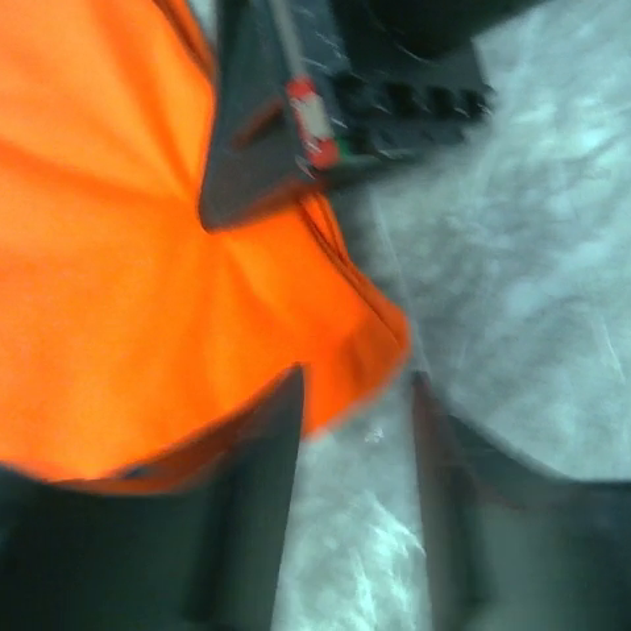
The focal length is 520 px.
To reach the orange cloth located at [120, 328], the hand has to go left.
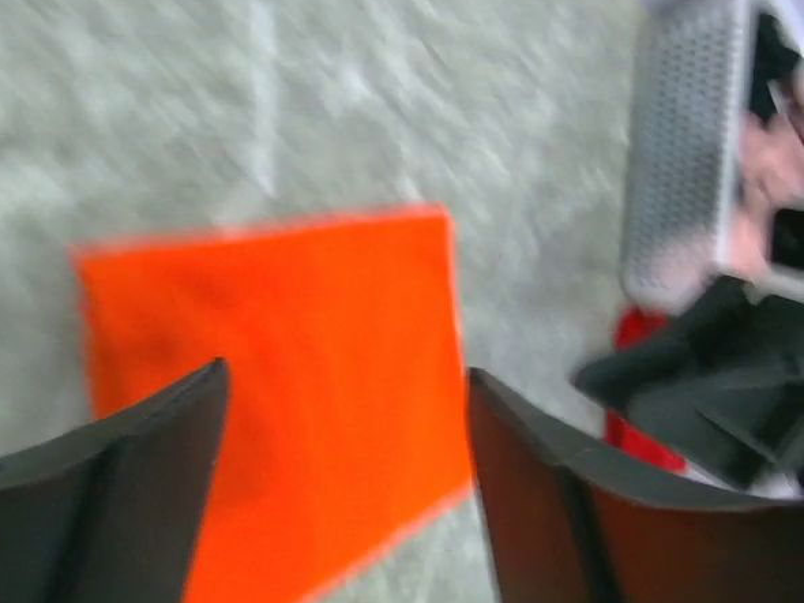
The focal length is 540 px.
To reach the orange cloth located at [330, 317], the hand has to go left.
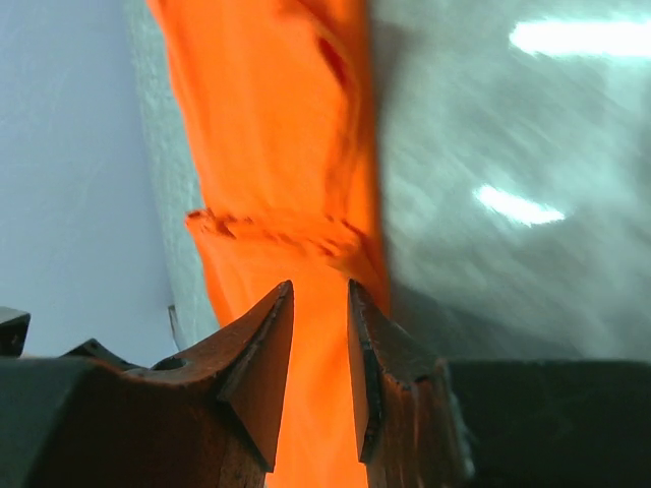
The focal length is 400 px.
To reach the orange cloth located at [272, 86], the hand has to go left.
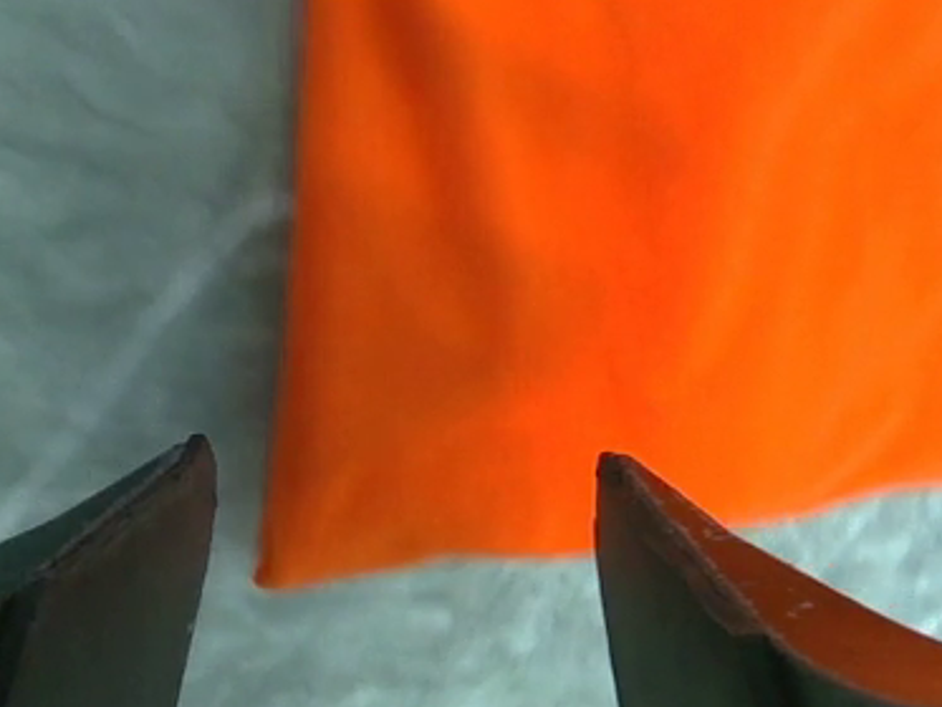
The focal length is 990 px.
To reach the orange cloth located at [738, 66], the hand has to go right.
